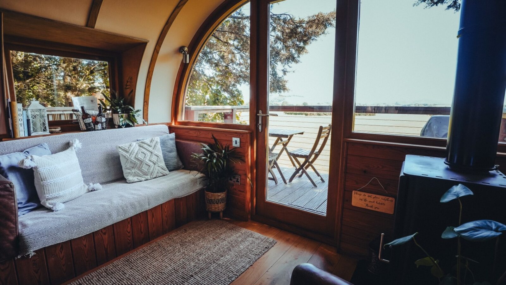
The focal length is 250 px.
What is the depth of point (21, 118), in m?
2.109
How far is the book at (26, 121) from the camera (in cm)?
215.0
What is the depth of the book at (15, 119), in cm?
205.5
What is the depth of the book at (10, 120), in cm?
203.9
